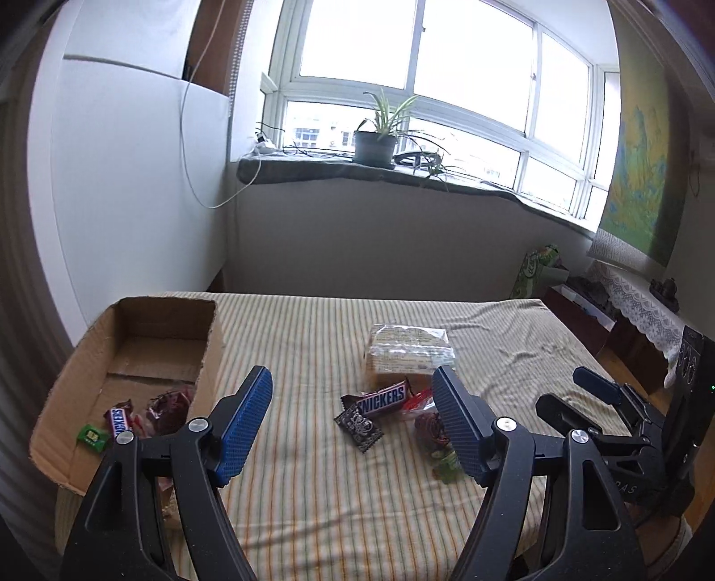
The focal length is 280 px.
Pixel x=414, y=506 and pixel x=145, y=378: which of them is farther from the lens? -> Pixel x=145, y=378
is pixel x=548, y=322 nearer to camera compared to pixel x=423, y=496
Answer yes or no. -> No
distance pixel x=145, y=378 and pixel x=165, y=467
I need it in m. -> 0.266 metres
